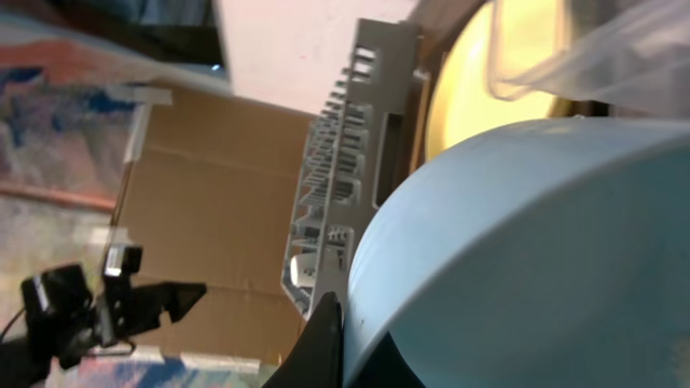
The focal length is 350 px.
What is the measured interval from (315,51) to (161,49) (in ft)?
1.584

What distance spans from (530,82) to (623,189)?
2.15 inches

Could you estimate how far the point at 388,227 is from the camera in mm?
86

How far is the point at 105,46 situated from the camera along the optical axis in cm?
103.9

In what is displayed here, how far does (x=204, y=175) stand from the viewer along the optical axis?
109.3cm

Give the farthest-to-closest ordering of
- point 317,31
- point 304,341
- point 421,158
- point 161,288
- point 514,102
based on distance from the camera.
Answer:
point 317,31 > point 161,288 > point 421,158 > point 514,102 > point 304,341

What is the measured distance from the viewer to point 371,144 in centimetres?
51.2

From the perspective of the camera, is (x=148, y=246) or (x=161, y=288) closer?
(x=161, y=288)

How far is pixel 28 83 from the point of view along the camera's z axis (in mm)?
1039

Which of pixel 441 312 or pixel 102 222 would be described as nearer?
pixel 441 312

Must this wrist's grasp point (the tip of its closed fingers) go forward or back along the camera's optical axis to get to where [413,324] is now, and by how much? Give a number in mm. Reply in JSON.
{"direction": "forward", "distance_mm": 20}

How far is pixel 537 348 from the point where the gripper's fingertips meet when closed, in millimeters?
85

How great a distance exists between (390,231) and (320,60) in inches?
32.40

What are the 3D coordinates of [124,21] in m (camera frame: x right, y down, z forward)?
(-0.553, -0.437, 0.882)

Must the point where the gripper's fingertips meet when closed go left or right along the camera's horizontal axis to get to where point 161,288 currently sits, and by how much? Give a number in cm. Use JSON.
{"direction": "left", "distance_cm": 25.5}

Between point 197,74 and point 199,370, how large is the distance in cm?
91.7

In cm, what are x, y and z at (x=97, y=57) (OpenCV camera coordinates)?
(-76.5, -42.2, 108.4)

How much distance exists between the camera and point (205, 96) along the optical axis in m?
1.121

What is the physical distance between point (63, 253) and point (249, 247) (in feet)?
1.750

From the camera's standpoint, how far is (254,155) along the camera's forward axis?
44.69 inches

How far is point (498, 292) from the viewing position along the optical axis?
4.73 inches

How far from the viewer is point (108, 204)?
1052mm

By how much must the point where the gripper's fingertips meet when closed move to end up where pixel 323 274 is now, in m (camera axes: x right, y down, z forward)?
(-0.024, 0.075, 0.377)

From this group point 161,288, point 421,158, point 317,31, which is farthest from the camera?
point 317,31

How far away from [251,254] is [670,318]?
106.8 cm

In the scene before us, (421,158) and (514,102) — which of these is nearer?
(514,102)

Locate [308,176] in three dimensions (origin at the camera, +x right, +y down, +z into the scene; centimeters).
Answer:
(-9.2, -4.5, 98.1)
